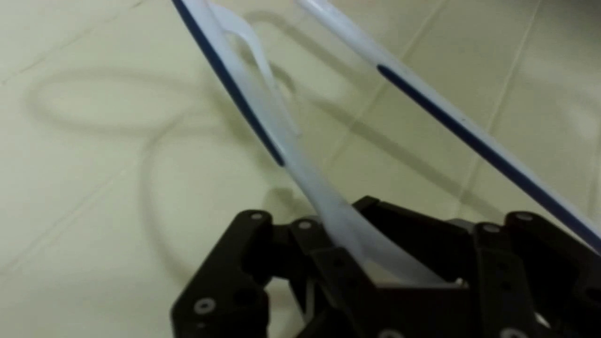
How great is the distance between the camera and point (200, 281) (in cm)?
9.5

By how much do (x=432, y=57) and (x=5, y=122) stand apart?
0.291 m

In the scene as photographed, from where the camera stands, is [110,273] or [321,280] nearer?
[321,280]

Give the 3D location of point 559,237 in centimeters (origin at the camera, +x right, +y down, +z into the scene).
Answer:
(8.4, 2.2, 11.3)

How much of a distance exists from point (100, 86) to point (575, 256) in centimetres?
23.8

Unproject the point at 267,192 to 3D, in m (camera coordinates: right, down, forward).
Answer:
(-0.021, 0.012, 0.198)

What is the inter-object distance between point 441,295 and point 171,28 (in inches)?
9.19

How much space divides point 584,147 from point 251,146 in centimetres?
26.4

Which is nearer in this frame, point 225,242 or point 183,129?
point 225,242

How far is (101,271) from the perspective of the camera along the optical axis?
0.524ft

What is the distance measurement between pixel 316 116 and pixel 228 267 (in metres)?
0.148

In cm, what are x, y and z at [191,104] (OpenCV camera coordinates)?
(-6.9, -4.1, 21.3)

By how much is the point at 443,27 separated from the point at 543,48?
4.08 inches

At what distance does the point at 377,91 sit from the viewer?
253mm

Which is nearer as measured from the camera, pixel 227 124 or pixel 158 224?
pixel 158 224

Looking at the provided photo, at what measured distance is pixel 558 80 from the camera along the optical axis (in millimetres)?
307

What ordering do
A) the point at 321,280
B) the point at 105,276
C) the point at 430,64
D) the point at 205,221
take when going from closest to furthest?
the point at 321,280, the point at 105,276, the point at 205,221, the point at 430,64

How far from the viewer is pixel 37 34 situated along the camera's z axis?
0.691 feet

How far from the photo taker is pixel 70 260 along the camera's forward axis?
159 millimetres

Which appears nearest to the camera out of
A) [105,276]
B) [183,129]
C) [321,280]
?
[321,280]

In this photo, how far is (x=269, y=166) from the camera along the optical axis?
0.206 metres

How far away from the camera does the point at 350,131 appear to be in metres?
0.231

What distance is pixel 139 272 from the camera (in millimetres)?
163
